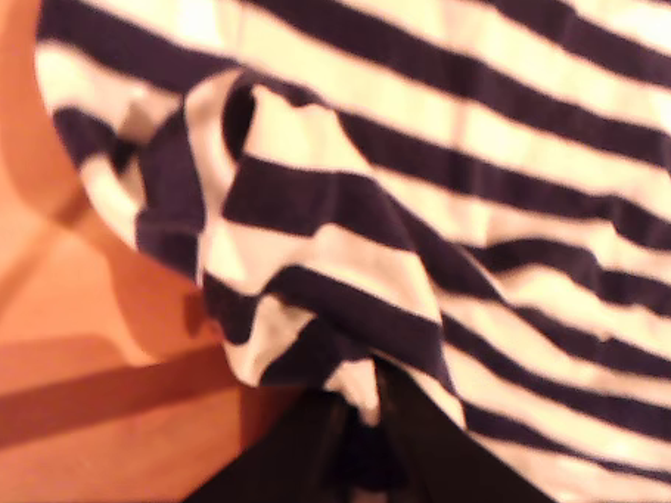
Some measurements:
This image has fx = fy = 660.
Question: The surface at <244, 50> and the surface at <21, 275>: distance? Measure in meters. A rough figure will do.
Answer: 0.06

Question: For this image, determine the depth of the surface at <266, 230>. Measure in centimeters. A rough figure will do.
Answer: 13

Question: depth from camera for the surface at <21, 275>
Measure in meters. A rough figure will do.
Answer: 0.12

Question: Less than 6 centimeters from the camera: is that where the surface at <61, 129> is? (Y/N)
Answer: N

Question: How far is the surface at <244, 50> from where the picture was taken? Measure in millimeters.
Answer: 135

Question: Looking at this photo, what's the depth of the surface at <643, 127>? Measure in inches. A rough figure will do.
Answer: 7

